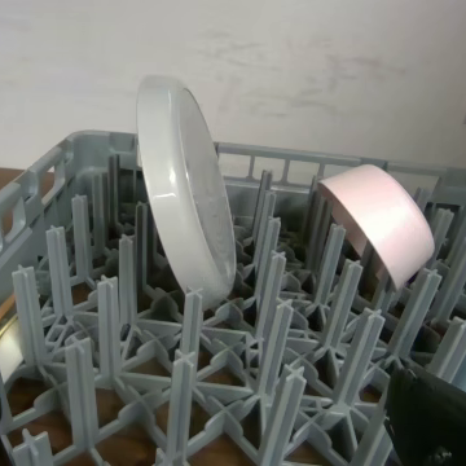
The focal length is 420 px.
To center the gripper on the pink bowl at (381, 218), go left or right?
Right.
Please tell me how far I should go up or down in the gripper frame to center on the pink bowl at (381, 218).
Down: 56 millimeters.
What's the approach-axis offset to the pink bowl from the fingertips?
234 millimeters.
